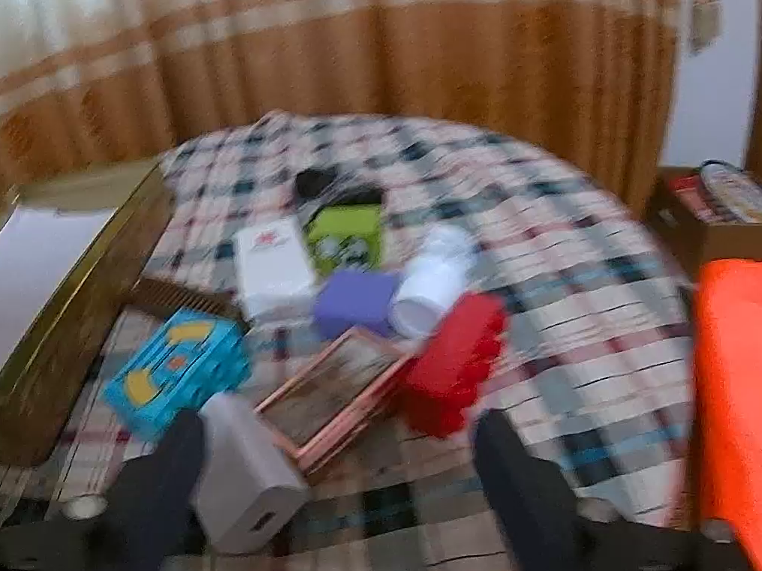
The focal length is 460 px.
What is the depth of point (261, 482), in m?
0.141
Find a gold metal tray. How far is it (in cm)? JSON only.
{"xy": [13, 425], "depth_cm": 17.2}
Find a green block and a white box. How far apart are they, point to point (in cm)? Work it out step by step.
Green block: pixel (342, 235), depth ≈ 26.8 cm
White box: pixel (276, 279), depth ≈ 24.9 cm
Gap across the image ≈ 4.5 cm
Depth gap = 26.8 - 24.9 = 1.9 cm
Straight-line distance = √(gap across the image² + depth gap²) = √(4.5² + 1.9²) = 4.9 cm
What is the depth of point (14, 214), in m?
0.395
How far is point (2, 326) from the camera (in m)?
0.273
